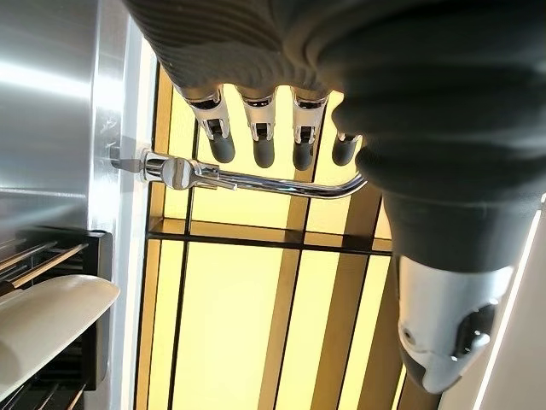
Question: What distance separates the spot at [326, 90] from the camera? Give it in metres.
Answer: 0.111 m

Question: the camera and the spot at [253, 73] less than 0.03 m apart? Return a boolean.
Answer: False

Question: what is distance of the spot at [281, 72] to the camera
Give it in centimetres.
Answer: 8.1 cm

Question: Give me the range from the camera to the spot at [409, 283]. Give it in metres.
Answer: 0.074 m

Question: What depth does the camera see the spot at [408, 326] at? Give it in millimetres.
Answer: 81 mm

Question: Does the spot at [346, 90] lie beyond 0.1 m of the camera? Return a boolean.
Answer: False

